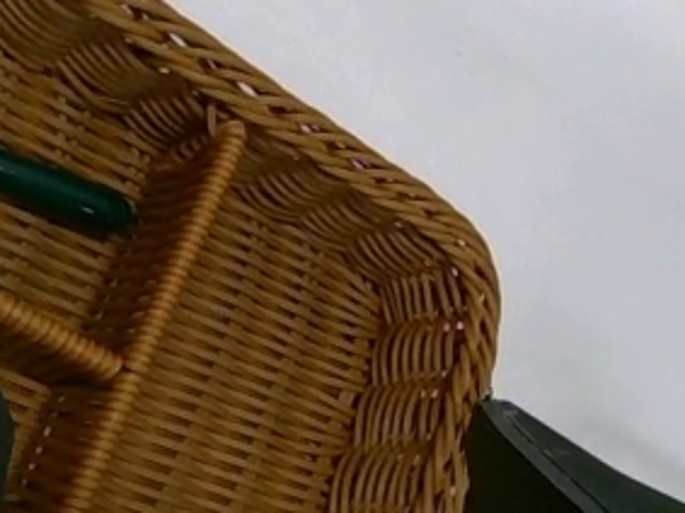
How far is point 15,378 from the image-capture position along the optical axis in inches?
11.53

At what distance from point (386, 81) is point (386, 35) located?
2.1cm

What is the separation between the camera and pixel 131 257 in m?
0.30

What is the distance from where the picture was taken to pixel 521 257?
0.45 m

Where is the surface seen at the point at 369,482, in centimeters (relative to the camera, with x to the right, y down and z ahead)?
(0.9, 8.2, 34.2)

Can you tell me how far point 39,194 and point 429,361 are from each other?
0.489 feet

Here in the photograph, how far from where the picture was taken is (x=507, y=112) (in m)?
0.46

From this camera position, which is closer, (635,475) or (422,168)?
(422,168)

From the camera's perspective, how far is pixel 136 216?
320 millimetres

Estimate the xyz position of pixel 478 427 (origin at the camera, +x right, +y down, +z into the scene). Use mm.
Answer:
(21, 26, 146)

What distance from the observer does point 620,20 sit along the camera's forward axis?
1.720ft

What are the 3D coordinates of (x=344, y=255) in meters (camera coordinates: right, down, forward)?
(0.000, 0.000, 0.370)

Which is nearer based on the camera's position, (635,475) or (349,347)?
(349,347)

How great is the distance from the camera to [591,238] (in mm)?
481

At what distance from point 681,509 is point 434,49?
14.15 inches

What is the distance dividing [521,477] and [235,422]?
231 millimetres

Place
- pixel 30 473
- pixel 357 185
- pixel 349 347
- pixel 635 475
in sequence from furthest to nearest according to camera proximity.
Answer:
1. pixel 635 475
2. pixel 349 347
3. pixel 357 185
4. pixel 30 473

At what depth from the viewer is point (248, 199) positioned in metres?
0.35

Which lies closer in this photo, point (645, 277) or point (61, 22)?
point (61, 22)

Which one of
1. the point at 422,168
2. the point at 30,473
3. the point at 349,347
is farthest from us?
the point at 422,168

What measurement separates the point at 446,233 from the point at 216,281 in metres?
0.08

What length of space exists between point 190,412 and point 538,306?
192mm

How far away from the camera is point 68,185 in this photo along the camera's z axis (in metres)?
0.30
